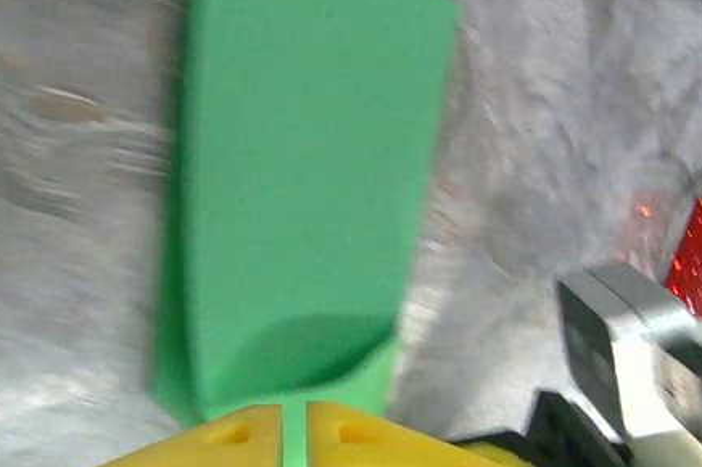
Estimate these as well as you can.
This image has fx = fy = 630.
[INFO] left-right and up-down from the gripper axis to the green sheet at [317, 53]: 0.3 inches to the right / 1.5 inches up.
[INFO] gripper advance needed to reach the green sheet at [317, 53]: 3.3 inches.
